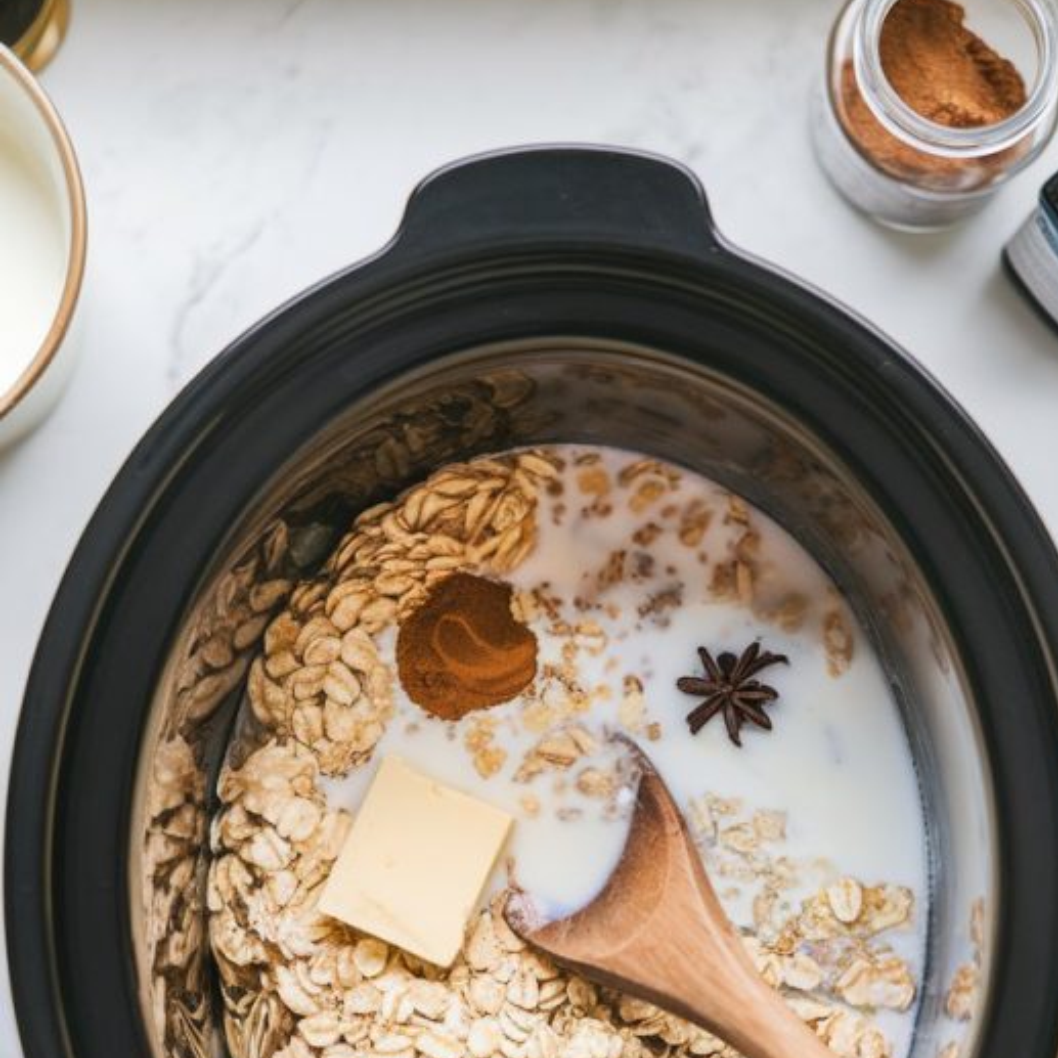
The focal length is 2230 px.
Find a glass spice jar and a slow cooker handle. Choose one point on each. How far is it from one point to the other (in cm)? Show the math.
Glass spice jar: at (938, 84), depth ≈ 57.4 cm
Slow cooker handle: at (557, 205), depth ≈ 52.8 cm
Gap across the image ≈ 10.6 cm
Depth gap = 57.4 - 52.8 = 4.6 cm
Straight-line distance = √(gap across the image² + depth gap²) = √(10.6² + 4.6²) = 11.6 cm
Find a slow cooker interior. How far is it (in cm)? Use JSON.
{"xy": [205, 729], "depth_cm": 58.3}
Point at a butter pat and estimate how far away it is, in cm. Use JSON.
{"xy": [416, 862], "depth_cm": 57.9}
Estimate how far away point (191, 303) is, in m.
0.607
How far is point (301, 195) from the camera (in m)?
0.608
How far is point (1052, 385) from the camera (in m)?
0.605
